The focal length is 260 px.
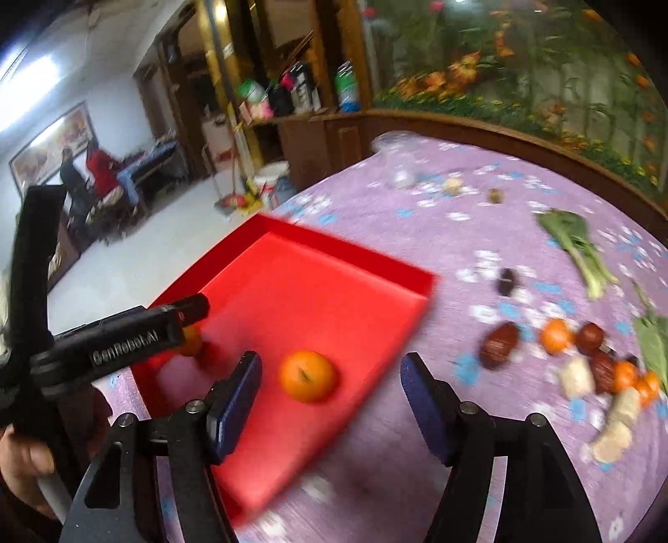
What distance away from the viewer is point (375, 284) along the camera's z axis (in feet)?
0.775

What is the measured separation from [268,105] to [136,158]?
3.012 meters

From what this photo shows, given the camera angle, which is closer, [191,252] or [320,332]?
[320,332]

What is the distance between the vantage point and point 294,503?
127 mm

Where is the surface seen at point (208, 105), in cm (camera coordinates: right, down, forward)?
(-221.8, -332.0, 339.4)

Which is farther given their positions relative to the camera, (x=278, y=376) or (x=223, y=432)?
(x=278, y=376)

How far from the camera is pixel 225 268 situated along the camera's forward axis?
0.974 ft

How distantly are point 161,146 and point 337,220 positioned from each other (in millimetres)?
4056

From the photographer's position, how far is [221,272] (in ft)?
0.963

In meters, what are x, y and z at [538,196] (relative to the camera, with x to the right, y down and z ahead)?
(0.398, -0.176, 0.346)

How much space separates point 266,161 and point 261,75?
0.792m

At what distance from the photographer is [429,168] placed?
0.444 m

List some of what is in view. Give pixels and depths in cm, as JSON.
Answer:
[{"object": "red tray", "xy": [347, 255], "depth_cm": 24.9}]

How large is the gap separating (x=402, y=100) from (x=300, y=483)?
5.021 feet

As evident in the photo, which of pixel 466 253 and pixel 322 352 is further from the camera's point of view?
pixel 466 253

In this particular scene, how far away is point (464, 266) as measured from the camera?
10.00 inches

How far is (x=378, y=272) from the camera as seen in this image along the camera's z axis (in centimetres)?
23.3

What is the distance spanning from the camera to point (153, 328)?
0.098 m
